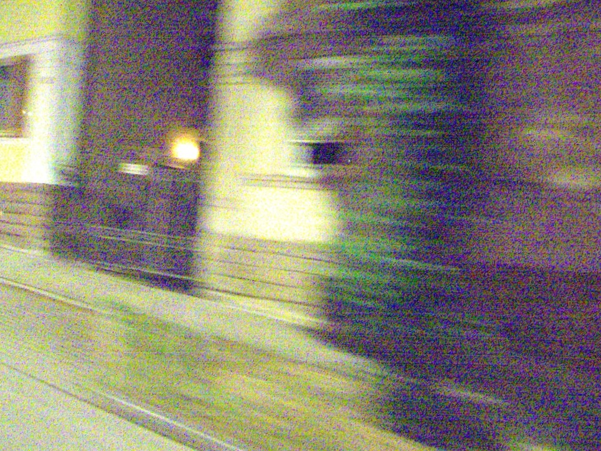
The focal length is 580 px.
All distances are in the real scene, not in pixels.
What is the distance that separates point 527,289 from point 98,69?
28.3 feet

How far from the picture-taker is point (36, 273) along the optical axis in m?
8.70

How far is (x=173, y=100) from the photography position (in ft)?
43.5

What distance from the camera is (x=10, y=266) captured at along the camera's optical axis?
9128 mm

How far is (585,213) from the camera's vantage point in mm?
6409

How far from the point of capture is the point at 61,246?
1050 cm

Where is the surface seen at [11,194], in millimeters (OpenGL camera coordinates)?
(-5566, 569, -10619)

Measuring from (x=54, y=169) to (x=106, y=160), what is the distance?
1.34 m

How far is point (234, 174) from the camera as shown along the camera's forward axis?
8329 mm

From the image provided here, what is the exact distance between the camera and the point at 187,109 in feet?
45.1

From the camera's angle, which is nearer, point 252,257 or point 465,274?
point 465,274

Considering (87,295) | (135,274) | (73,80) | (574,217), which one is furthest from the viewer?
(73,80)

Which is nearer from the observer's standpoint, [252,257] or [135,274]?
[252,257]

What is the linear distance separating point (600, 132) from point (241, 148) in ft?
14.2

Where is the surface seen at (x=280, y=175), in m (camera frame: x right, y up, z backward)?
(-0.29, 0.66, -7.99)

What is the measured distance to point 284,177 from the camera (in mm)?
7994

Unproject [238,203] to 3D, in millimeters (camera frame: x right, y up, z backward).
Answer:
(-906, 306, -8276)

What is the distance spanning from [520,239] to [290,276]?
2766 millimetres

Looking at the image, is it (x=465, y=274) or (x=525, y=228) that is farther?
(x=525, y=228)

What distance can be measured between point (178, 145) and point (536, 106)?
8.79 m

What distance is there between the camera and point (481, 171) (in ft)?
13.0

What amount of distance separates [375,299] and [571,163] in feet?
11.8

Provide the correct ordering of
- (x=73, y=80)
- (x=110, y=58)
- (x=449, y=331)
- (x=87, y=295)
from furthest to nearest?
(x=110, y=58) → (x=73, y=80) → (x=87, y=295) → (x=449, y=331)
